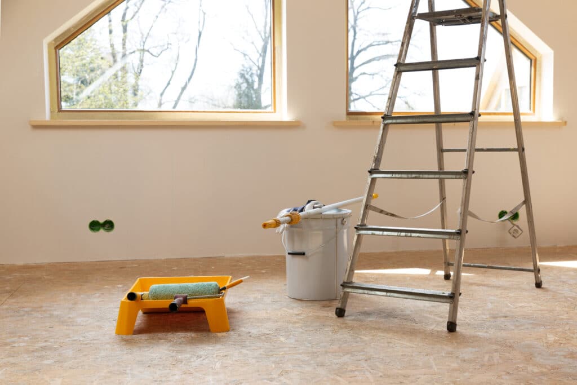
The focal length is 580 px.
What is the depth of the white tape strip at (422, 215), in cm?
264.1
